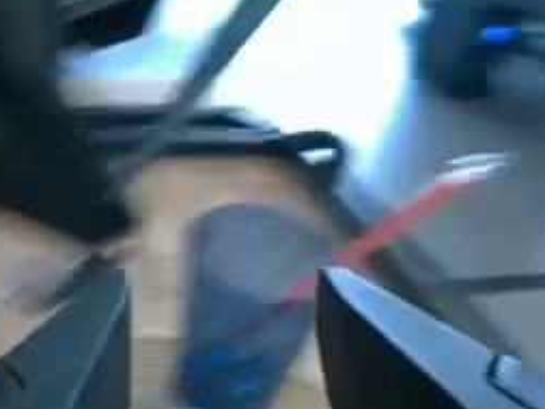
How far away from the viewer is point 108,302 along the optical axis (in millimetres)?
89

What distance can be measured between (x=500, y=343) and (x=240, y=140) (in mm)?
1514

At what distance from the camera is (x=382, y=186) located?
2.602 m

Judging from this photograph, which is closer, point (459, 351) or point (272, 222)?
point (459, 351)

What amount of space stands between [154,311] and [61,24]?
324 mm

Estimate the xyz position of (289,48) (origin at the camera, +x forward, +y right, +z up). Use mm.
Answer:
(3575, 74, 789)

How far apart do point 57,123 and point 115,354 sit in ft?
0.357

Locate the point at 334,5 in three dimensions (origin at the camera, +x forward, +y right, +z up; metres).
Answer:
(4.288, 0.359, 1.199)

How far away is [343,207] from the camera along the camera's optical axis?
26.07 inches

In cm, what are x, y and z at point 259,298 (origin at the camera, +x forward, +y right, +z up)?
(35.8, -0.8, -4.7)

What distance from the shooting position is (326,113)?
3.037 m

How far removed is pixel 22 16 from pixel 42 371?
141mm

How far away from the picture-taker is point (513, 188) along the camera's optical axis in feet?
9.476

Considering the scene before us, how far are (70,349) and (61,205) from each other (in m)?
0.101

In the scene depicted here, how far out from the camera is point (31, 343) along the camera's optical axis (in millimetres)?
76

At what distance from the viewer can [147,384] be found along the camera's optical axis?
16.96 inches

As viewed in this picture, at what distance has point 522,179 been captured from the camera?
9.732ft

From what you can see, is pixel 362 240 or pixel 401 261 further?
pixel 401 261

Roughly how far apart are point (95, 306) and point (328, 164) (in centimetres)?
65.4

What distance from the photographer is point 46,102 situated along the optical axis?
17.9cm

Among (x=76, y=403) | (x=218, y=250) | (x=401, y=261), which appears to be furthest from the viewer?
(x=401, y=261)

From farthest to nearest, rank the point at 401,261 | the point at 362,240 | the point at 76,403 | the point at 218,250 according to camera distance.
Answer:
the point at 401,261 > the point at 218,250 > the point at 362,240 > the point at 76,403
